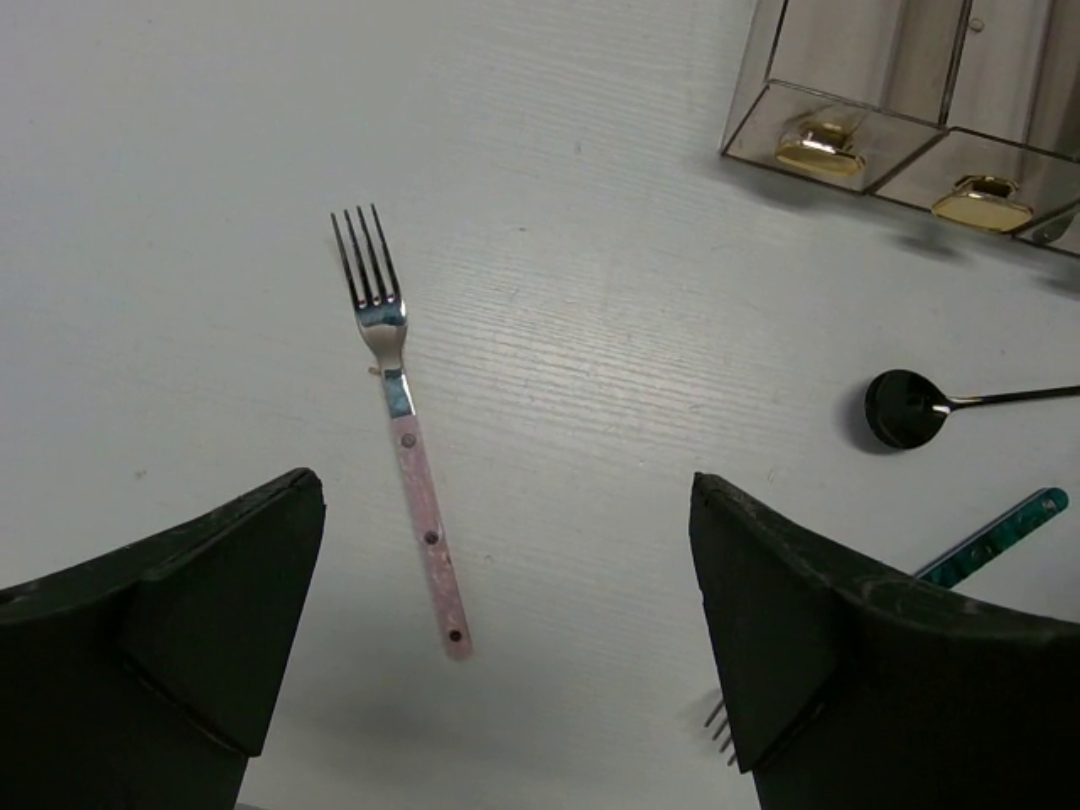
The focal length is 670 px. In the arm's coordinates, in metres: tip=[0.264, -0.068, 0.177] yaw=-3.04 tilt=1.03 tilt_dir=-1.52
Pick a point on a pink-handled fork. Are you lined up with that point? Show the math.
Pink-handled fork: pixel (414, 490)
Where the gripper would land if it went straight down: (490, 496)
Gap right in the image ≈ -0.036 m
Gap up in the image ≈ 0.003 m
Image right, in the arm's axes = (cos(yaw), sin(yaw)) = (cos(-3.04), sin(-3.04)) = (-0.995, -0.101)
Image up, in the arm's axes = (-sin(yaw), cos(yaw)) = (0.101, -0.995)
Move = gap right × image right + gap up × image up = -0.036 × (-0.995, -0.101) + 0.003 × (0.101, -0.995) = (0.036, 0.001) m
New position = tip + move = (0.264, -0.068) + (0.036, 0.001) = (0.300, -0.067) m
Distance to move = √(0.036² + 0.001²) = 0.036 m
Lined up (within 0.02 m)? 0.036 ≥ 0.02, so no
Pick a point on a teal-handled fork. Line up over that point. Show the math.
Teal-handled fork: pixel (996, 532)
Where the gripper would land if it went straight down: (490, 496)
Gap right in the image ≈ 0.244 m
Gap up in the image ≈ -0.017 m
Image right, in the arm's axes = (cos(yaw), sin(yaw)) = (cos(-3.04), sin(-3.04)) = (-0.995, -0.101)
Image up, in the arm's axes = (-sin(yaw), cos(yaw)) = (0.101, -0.995)
Move = gap right × image right + gap up × image up = 0.244 × (-0.995, -0.101) + (-0.017) × (0.101, -0.995) = (-0.244, -0.008) m
New position = tip + move = (0.264, -0.068) + (-0.244, -0.008) = (0.020, -0.076) m
Distance to move = √((-0.244)² + (-0.008)²) = 0.244 m
Lined up before the move (within 0.02 m)? 0.244 ≥ 0.02, so no
